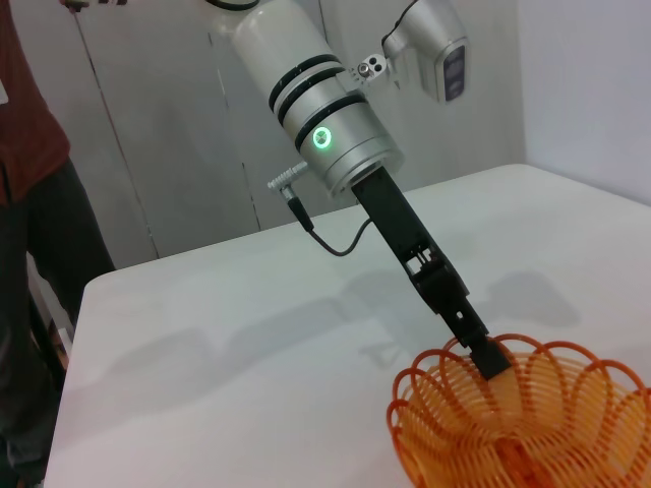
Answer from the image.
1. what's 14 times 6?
it's 84
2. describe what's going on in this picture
a silver and black robot arm reaches down over a white table, with the end of its black gripper at an orange woven basket with a looped rim. someone in a reddish top and dark trousers stands off to the left, and there are pale grey and white walls behind.
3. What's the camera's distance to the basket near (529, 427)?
0.35 meters
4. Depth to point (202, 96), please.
2.06 meters
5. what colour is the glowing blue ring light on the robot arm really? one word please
green
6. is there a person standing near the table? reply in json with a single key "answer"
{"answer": "yes"}
